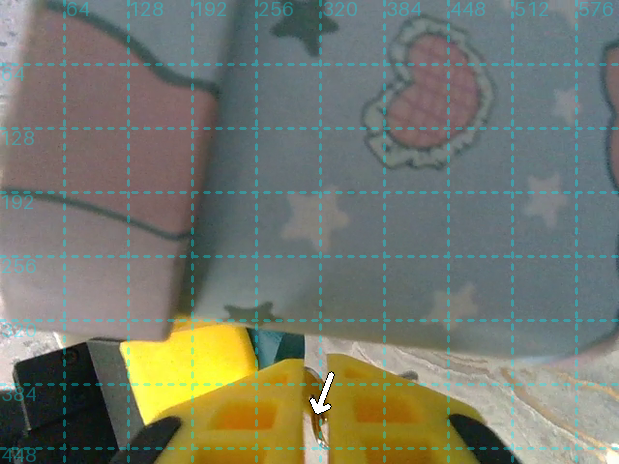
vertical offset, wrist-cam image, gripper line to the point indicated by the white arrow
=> Down by 0.006 m
